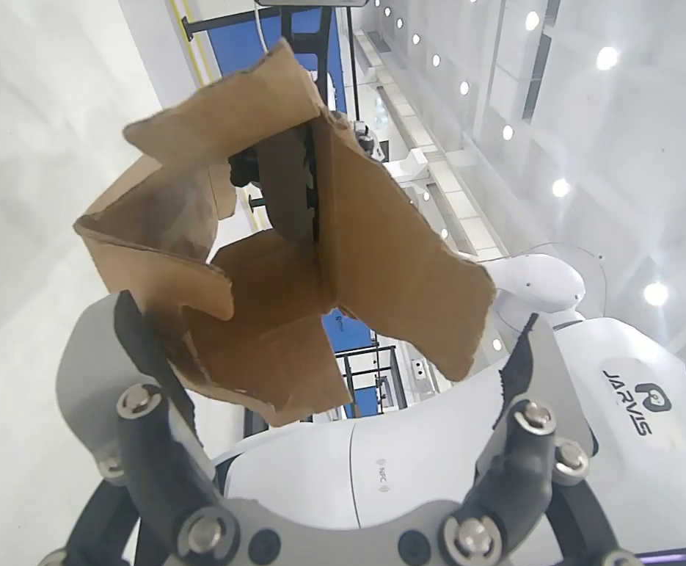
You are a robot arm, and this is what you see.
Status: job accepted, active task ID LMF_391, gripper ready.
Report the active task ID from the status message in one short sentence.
The active task ID is LMF_391.

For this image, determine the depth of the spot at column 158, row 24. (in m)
approx. 2.1 metres

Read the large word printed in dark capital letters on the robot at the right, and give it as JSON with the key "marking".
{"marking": "JARVIS"}

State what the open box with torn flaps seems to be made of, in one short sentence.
It seems to be made of cardboard.

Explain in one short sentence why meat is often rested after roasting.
Resting lets the juices settle back into the meat so it stays moist when cut.

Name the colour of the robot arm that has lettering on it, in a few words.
Mostly white

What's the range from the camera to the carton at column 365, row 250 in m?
approx. 0.1 metres

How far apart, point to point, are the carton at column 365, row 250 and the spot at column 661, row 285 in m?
approx. 4.8 metres

